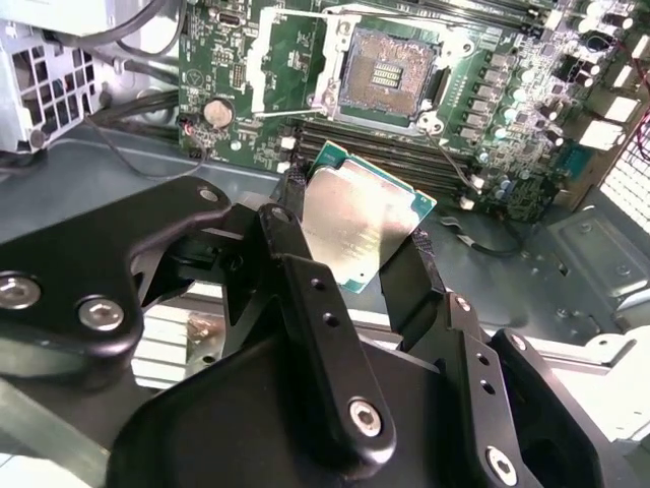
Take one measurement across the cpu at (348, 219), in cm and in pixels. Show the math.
Real size ≈ 4.1 cm
Edges: (304, 192), (396, 249)
Apparent size = √((396 - 304)² + (249 - 192)²) = 108 px
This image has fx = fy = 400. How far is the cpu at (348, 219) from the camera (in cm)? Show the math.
Depth = focal length · real size / apparent size = 400 · 4.1 / 108 = 15.2 cm
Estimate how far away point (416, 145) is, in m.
0.305
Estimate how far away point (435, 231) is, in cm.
31.4
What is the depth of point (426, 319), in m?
0.123
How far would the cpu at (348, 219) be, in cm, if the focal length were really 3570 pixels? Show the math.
Depth = focal length · real size / apparent size = 3570 · 4.1 / 108 = 135.5 cm
